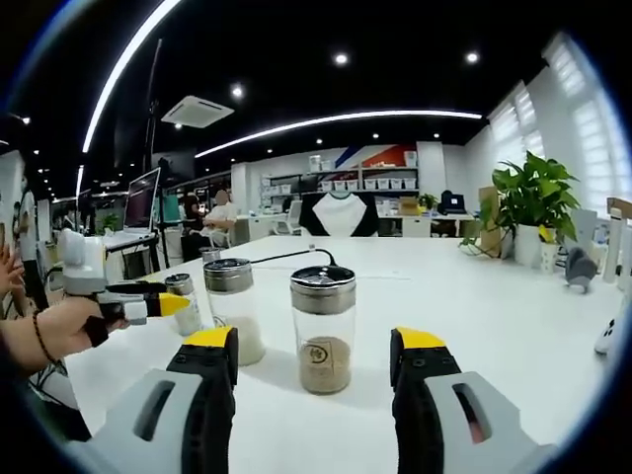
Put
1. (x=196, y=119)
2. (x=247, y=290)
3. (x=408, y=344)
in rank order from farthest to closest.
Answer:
(x=196, y=119)
(x=247, y=290)
(x=408, y=344)

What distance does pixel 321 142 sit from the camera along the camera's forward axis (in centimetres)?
515.7

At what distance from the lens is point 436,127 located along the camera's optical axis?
3875mm

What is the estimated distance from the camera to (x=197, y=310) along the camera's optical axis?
0.256 meters

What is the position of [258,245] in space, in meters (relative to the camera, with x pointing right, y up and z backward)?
(-0.268, -0.041, -0.979)

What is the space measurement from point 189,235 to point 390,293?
2.332 meters

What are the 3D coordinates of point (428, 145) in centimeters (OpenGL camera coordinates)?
(281.5, 225.4, -424.5)

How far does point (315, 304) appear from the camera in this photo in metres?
0.146

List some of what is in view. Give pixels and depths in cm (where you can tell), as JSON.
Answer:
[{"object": "brown-powder jar", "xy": [323, 329], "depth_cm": 14.8}, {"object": "bench", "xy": [494, 316]}, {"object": "white-powder jar", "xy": [233, 308], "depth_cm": 19.1}]

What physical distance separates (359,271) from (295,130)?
16.479 ft

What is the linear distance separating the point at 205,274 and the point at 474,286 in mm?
492

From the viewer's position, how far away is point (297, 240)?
3.472ft

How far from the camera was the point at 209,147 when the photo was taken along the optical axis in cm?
428.8

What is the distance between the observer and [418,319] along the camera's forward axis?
10.99 inches

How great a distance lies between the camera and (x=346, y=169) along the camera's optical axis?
16.454 feet

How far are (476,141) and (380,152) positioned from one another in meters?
2.486

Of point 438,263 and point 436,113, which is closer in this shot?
point 438,263

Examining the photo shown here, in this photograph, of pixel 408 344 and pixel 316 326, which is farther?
pixel 316 326
